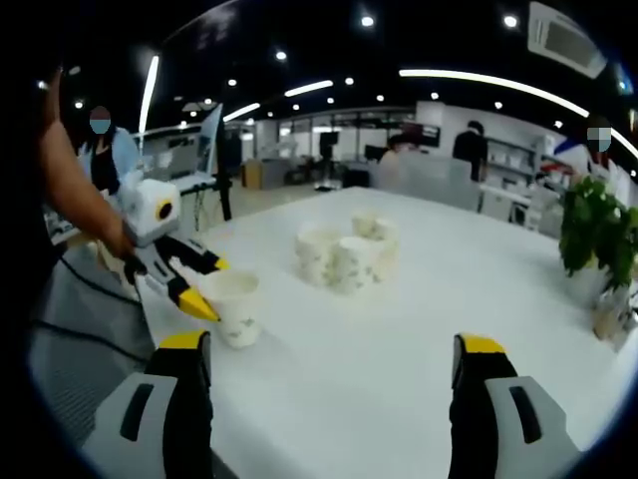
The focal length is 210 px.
> Work out how far the surface at (x=312, y=169) is from the camera's viewpoint.
A: 12.009 meters
B: 5.493 meters
C: 3.715 meters
D: 8.122 meters
B: 5.493 meters
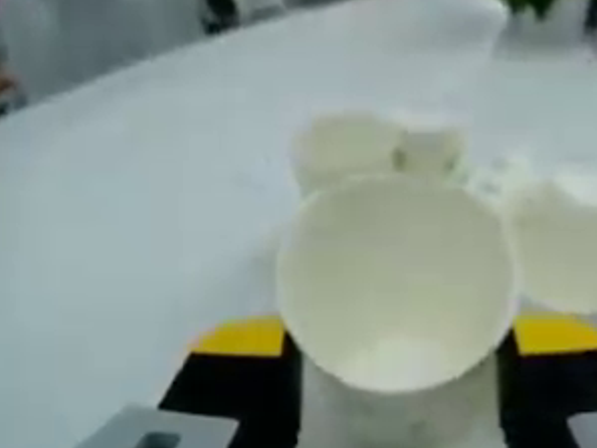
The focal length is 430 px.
> Work out how far the white table @ (x=103, y=224) is from the camera's viewpoint.
A: 1.160 meters
B: 0.809 meters
C: 0.393 meters
D: 0.564 meters
C: 0.393 meters
